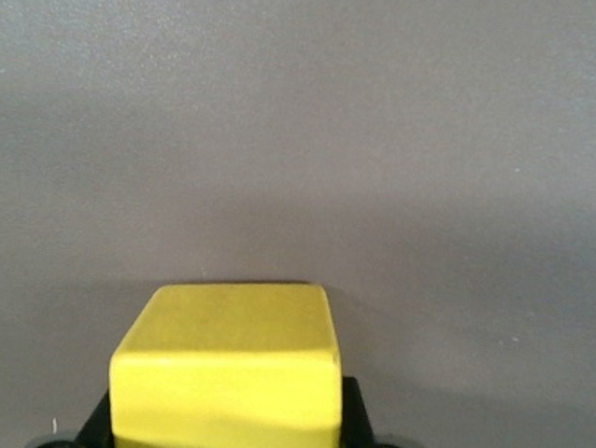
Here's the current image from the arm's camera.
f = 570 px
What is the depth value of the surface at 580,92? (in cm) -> That's 15.8 cm.
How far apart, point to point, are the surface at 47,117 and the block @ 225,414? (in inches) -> Roughly 3.9 in in a straight line.
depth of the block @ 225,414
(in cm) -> I'd estimate 12.2 cm.
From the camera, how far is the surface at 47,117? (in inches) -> About 6.3 in from the camera.
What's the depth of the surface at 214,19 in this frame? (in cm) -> Maybe 15.5 cm.
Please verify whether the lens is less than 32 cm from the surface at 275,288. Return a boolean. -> true
